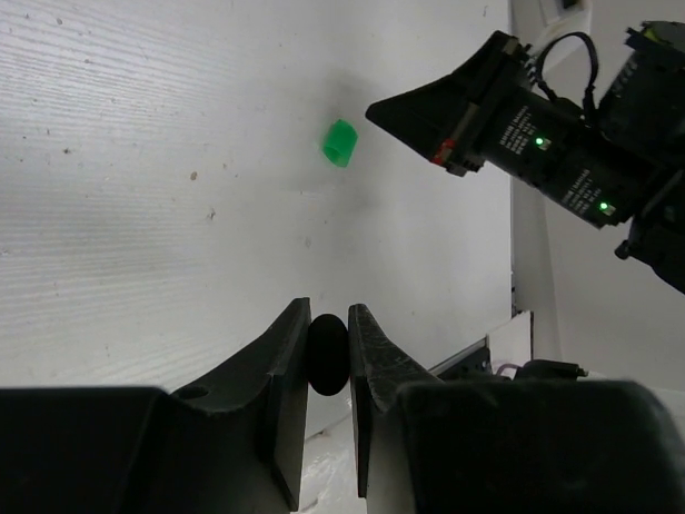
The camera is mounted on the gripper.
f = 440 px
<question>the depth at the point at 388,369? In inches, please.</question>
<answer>3.4 inches</answer>
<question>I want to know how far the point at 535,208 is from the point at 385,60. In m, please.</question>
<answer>0.462 meters</answer>
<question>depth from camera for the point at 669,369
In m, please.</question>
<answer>0.683 meters</answer>
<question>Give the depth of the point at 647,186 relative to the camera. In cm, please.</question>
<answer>26.9 centimeters</answer>
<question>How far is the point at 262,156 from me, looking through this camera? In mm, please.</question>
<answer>312 millimeters</answer>
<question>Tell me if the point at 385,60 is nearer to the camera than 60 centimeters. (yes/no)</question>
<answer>yes</answer>
